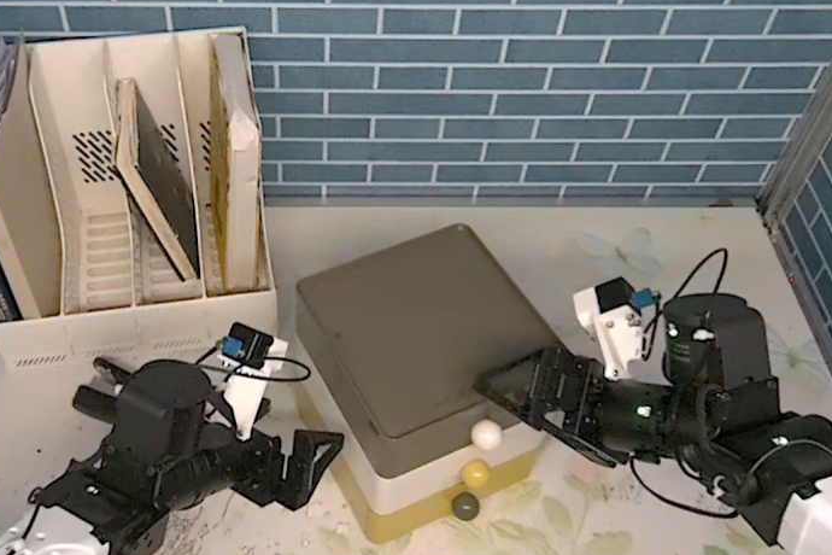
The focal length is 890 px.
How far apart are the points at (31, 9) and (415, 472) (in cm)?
68.7
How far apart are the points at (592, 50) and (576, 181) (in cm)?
22.1
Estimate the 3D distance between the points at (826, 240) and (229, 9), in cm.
82.5
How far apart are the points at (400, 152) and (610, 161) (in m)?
0.291
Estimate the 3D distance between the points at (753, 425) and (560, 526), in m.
0.358
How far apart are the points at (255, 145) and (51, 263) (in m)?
0.300
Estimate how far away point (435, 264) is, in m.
0.897
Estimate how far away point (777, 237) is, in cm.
127.4
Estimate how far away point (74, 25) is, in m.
1.054
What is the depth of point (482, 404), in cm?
78.1
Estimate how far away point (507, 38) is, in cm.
107.1
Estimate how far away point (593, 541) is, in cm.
93.1
